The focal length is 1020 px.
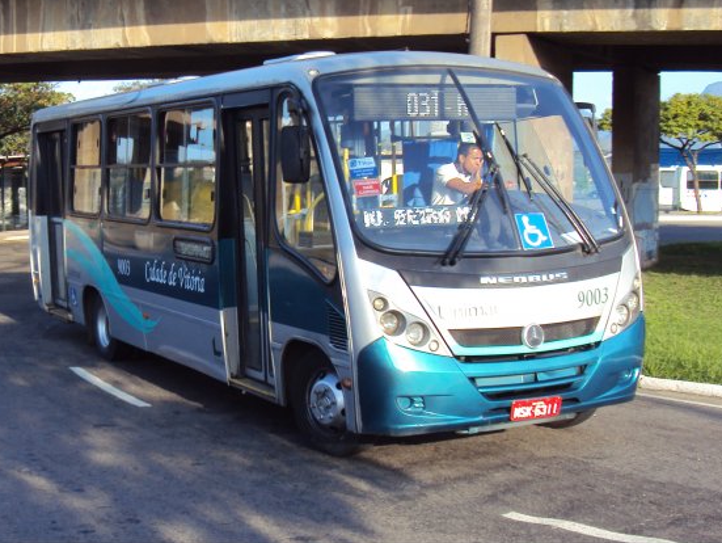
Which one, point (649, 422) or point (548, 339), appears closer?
point (548, 339)

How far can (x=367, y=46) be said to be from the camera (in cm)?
1810

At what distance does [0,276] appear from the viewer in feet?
66.5

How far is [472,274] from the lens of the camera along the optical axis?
669 centimetres

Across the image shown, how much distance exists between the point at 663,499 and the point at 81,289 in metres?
7.73

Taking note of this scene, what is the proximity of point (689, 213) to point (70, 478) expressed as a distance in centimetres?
5236

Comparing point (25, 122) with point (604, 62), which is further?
point (25, 122)

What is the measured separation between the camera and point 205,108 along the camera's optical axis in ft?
28.8

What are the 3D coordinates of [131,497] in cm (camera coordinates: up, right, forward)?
(-145, -147, 652)

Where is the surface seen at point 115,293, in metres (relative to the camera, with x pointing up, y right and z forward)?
(-0.23, -2.64, 10.93)

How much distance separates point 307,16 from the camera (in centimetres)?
1720

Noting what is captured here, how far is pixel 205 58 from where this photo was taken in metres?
22.0

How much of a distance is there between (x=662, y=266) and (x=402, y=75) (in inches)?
568

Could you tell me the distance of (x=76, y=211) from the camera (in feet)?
39.2

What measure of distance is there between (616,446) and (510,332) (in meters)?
1.63

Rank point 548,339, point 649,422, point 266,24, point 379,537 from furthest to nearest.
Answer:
1. point 266,24
2. point 649,422
3. point 548,339
4. point 379,537

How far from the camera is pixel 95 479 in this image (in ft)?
22.7

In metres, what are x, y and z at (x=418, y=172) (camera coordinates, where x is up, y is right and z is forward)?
(0.69, 0.40, 7.08)

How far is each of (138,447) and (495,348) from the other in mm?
2918

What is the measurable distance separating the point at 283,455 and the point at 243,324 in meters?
1.39

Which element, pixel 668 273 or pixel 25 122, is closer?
pixel 668 273

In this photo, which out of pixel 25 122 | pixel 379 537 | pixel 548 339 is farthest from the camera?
pixel 25 122

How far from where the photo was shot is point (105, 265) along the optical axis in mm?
11141
